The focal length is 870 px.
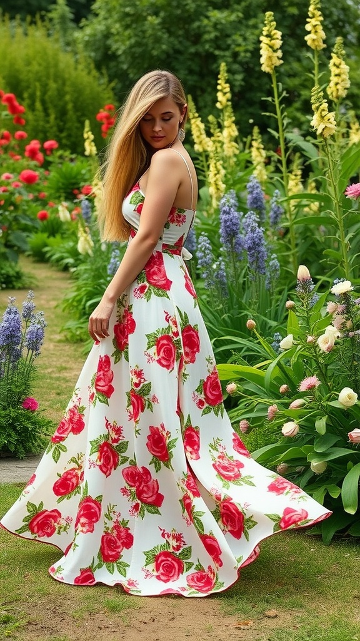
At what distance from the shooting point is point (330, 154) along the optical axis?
186 inches

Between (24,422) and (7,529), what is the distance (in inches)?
47.6

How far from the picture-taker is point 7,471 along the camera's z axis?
4297 mm

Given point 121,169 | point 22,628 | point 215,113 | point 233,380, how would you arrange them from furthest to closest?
point 215,113 > point 233,380 > point 121,169 > point 22,628

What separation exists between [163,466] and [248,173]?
4.12 metres

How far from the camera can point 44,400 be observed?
542 centimetres

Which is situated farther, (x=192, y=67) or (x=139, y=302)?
(x=192, y=67)

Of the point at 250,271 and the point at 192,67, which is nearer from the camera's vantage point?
the point at 250,271

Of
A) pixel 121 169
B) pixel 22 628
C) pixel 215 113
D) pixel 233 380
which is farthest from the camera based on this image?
pixel 215 113

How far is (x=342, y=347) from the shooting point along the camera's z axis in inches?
140

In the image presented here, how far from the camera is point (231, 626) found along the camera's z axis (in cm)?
279

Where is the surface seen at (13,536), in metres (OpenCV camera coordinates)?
(-0.69, 0.89, 3.59)

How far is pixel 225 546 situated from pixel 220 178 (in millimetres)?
3576

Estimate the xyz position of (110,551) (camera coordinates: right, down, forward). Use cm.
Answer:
(-25, 83, 313)

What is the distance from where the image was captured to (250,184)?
18.9 feet

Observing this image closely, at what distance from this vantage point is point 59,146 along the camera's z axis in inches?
549

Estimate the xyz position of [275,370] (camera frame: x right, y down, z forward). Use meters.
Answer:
(0.43, 0.23, 3.92)

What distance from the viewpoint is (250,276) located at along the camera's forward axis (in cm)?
528

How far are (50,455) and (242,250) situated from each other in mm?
2583

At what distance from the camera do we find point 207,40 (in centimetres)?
1377

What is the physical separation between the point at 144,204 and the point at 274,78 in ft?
8.71

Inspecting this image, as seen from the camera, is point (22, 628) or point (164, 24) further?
point (164, 24)

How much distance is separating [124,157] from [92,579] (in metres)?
1.54
